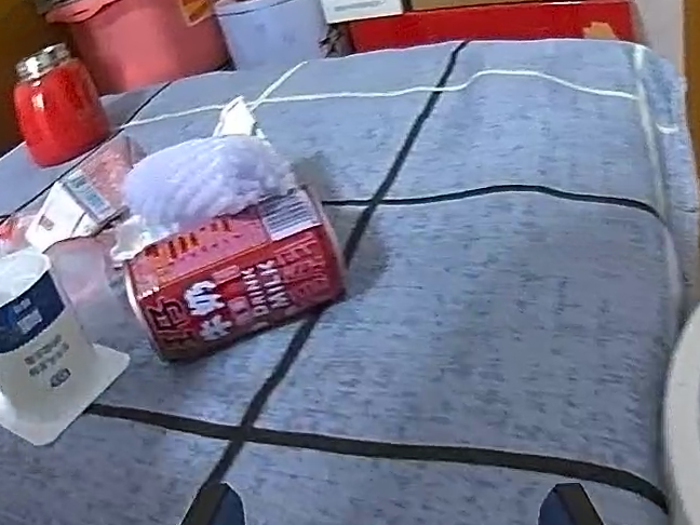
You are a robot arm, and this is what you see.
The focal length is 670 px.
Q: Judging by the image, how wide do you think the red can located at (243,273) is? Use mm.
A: 48
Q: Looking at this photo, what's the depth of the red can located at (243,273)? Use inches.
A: 10.0
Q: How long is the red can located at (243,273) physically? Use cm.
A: 8.4
